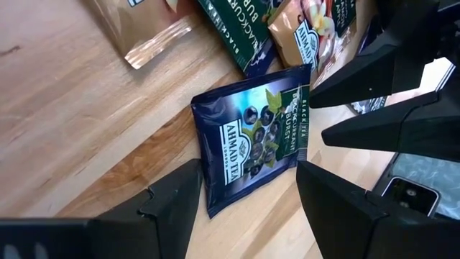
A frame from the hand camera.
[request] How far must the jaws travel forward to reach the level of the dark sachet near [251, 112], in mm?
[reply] ~8 mm.
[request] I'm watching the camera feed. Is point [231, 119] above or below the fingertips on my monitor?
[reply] Above.
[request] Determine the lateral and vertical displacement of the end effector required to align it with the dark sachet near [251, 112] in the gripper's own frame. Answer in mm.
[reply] 1 mm to the left; 27 mm up.
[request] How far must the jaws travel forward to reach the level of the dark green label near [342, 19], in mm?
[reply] ~52 mm.
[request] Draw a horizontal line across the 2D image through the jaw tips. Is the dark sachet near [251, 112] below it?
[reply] No.
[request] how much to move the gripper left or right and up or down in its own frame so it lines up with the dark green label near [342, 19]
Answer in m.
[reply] 0.054 m to the right; 0.071 m up.
